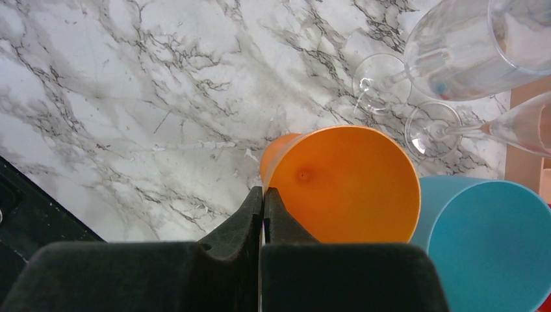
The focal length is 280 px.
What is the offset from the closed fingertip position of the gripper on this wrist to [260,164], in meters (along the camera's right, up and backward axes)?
(-0.013, 0.011, -0.158)

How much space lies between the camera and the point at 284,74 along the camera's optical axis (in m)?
0.306

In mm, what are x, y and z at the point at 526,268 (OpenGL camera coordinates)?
(154, -68, -172)

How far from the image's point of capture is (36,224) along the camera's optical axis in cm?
29.6

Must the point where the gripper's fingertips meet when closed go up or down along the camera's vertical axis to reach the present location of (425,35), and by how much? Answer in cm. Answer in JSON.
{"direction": "up", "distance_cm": 9.7}

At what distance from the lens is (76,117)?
292 millimetres

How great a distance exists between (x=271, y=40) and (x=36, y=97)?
25.2cm

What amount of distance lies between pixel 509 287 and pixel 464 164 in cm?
18.7

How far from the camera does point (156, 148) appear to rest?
300 millimetres

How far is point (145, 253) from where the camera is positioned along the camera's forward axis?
3.3cm

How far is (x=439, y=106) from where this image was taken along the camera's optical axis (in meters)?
0.320

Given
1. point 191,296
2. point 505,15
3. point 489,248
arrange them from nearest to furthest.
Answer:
point 191,296, point 505,15, point 489,248

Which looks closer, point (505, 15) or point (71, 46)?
point (505, 15)

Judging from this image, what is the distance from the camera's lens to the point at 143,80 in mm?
295

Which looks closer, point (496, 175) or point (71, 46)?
point (71, 46)

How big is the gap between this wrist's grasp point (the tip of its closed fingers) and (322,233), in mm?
54

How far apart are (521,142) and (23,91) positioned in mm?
452

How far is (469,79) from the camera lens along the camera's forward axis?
0.162 metres

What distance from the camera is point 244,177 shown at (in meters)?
0.309

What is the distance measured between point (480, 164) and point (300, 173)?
0.261 metres

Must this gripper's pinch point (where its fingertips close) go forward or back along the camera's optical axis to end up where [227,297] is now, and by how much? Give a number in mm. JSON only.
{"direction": "back", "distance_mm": 96}

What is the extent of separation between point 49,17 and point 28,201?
0.629 feet

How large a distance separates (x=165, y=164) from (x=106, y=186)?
66 mm

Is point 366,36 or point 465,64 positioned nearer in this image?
point 465,64

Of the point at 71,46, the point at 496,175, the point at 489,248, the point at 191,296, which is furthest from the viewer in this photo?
the point at 496,175

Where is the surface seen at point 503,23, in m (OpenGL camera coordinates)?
(0.119, 0.070, -0.146)

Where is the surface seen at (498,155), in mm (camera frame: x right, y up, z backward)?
(263, 2, -330)
